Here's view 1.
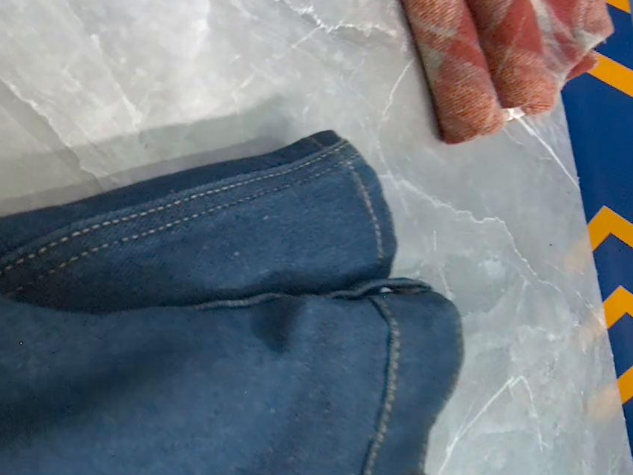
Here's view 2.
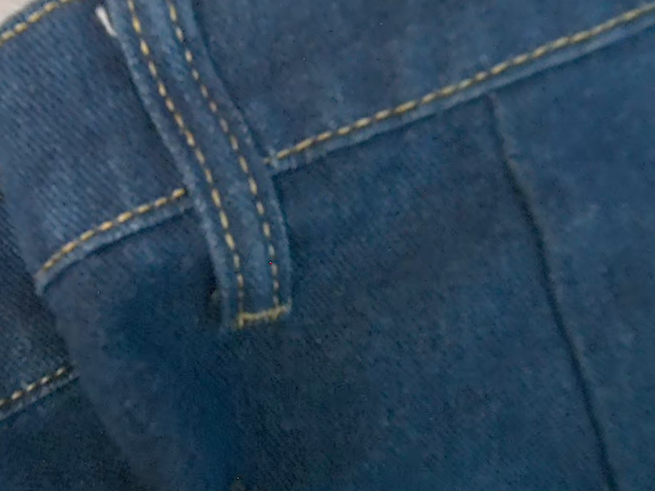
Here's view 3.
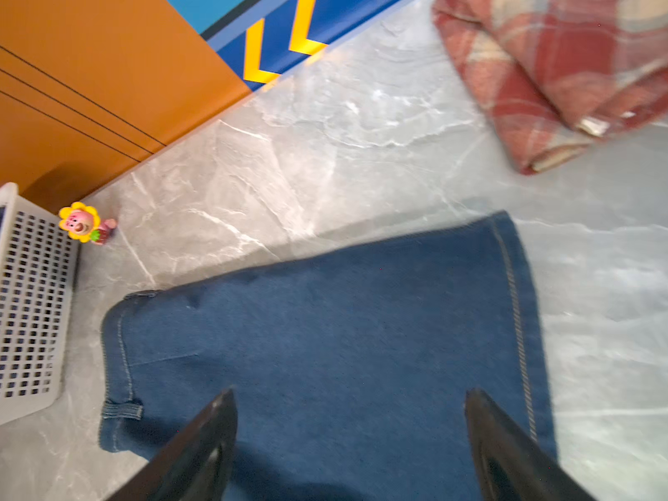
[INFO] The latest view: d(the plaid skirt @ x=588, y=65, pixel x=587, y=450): 9.1 inches
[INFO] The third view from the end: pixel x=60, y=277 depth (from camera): 4.8 inches
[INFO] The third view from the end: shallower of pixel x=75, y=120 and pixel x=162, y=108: Pixel x=75, y=120
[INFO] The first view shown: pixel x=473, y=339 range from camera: 13.9 inches
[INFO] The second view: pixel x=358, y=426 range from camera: 4.0 inches
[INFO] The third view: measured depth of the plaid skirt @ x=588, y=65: 6.7 inches
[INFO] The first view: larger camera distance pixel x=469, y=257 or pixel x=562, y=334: Pixel x=562, y=334
